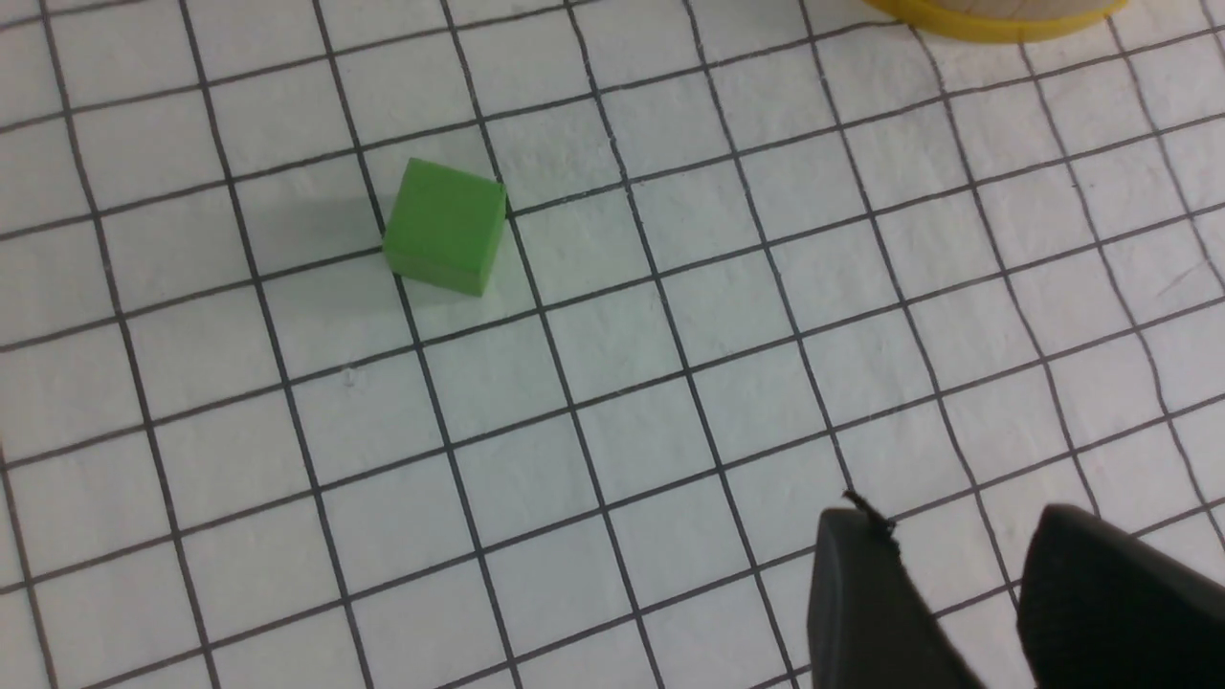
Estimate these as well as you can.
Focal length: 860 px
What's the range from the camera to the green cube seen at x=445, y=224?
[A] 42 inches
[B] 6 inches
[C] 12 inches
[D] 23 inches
C
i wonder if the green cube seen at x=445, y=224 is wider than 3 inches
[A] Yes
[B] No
B
